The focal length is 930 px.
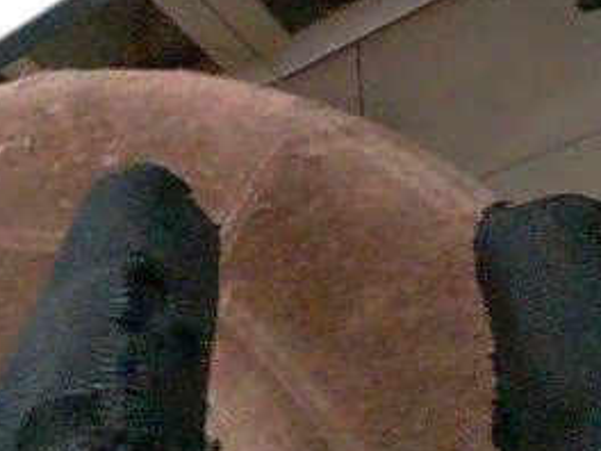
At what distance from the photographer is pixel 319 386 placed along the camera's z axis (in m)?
0.275

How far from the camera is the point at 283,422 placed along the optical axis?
28.1 centimetres

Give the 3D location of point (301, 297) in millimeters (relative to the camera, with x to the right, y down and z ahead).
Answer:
(0, 22, 287)

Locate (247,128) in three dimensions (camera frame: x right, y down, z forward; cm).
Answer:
(-2.0, -3.5, 33.2)

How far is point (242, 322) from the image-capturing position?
0.972ft

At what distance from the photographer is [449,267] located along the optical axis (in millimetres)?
268

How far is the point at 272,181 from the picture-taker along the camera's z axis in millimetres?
312

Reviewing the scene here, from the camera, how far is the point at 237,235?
0.307 m

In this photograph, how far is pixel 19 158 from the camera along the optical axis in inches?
14.80

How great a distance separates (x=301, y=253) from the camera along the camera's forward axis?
29.3 cm

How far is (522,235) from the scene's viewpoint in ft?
0.299

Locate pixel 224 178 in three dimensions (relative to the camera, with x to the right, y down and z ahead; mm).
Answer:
(-27, -17, 322)
